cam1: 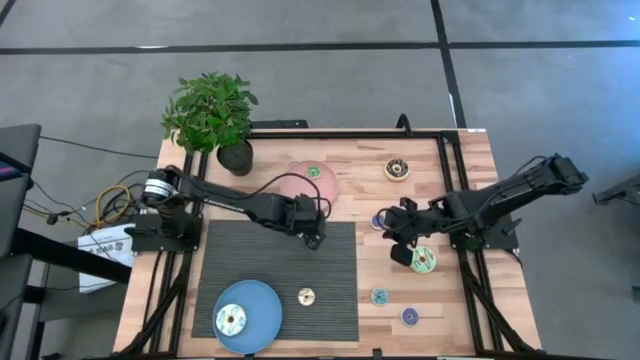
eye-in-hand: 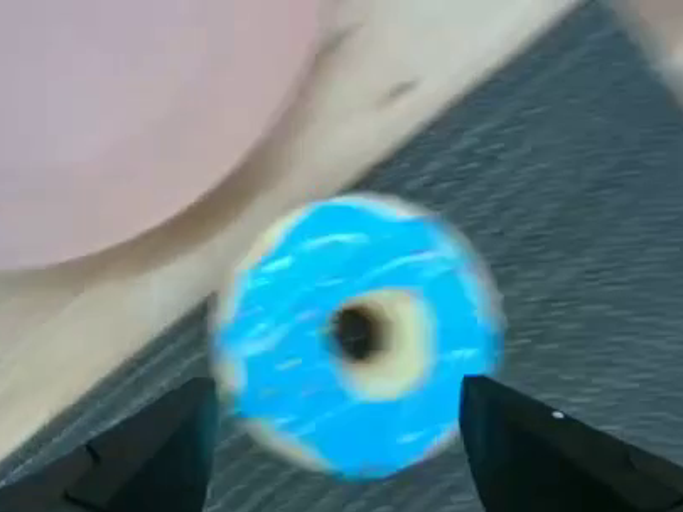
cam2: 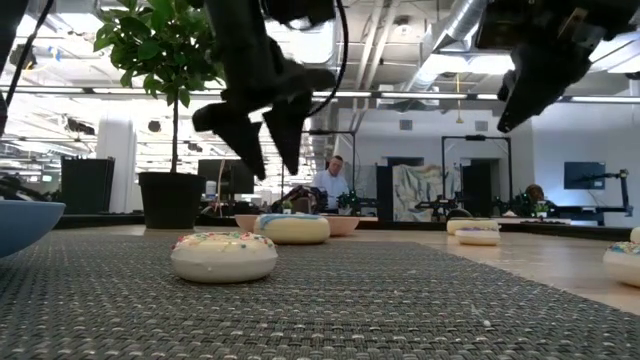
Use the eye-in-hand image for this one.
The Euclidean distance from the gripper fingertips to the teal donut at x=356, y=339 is 5.1 cm.
